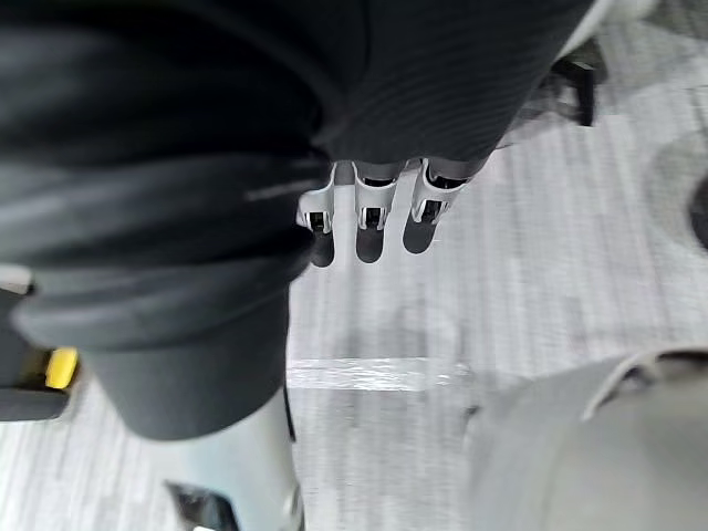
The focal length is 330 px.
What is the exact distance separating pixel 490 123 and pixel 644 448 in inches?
6.80

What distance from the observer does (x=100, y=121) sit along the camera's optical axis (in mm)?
39

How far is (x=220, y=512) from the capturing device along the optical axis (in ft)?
0.20

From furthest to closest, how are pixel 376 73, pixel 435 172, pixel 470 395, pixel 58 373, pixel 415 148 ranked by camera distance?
1. pixel 58 373
2. pixel 470 395
3. pixel 435 172
4. pixel 415 148
5. pixel 376 73

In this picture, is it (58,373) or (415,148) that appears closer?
(415,148)

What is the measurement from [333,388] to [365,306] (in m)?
0.16

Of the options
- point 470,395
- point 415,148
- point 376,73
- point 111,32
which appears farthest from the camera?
point 470,395

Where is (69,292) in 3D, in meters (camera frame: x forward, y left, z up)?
(0.045, 0.037, -0.002)

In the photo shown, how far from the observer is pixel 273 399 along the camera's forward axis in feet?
0.22

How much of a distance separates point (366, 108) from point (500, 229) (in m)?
0.60

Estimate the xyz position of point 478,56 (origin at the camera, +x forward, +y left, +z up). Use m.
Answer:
(0.056, -0.023, 0.037)

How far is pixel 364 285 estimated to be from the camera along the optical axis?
66.0 centimetres

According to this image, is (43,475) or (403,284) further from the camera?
(43,475)

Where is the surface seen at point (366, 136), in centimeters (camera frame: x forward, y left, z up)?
(7.4, -0.5, 3.1)

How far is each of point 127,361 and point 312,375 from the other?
622 millimetres

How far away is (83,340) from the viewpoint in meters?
0.05

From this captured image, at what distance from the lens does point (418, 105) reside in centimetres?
6.6

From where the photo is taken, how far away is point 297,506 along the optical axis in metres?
0.07

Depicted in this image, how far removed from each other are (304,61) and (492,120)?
50 mm

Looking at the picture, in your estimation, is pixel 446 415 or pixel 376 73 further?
pixel 446 415

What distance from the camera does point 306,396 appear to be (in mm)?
637

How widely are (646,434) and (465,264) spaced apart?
46.1 centimetres

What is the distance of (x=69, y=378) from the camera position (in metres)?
0.85
